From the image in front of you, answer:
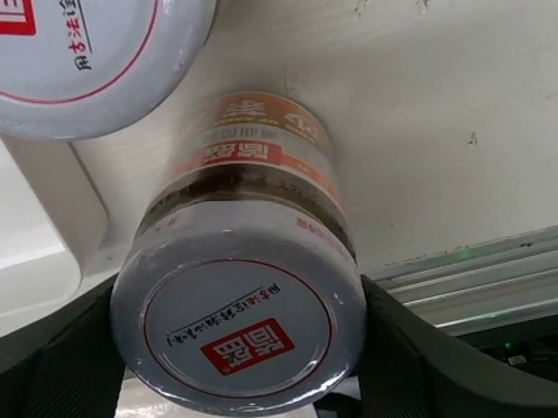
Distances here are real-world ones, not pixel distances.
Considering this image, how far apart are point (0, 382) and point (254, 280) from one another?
0.05 meters

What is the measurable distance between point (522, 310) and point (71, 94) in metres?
0.22

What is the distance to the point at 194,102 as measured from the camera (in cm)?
18.8

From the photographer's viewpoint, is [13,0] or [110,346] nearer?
[13,0]

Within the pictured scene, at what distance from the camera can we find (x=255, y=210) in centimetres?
11.2

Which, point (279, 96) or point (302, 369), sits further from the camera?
point (279, 96)

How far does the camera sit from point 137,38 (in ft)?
0.28

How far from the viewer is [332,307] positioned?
0.11 meters

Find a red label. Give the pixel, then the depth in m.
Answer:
[248,348], 0.119 m

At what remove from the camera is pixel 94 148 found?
0.20 meters

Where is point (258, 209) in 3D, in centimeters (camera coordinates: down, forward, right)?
(0.0, 11.2, -0.5)

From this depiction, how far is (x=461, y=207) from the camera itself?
0.691 feet

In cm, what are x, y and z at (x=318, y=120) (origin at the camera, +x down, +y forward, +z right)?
(-3.2, 18.6, 1.4)

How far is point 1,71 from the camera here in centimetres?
8.8

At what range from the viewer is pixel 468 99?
18.8 cm

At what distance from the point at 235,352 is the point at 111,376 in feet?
0.11

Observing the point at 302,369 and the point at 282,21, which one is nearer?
the point at 302,369

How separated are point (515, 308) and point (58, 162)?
0.690 feet
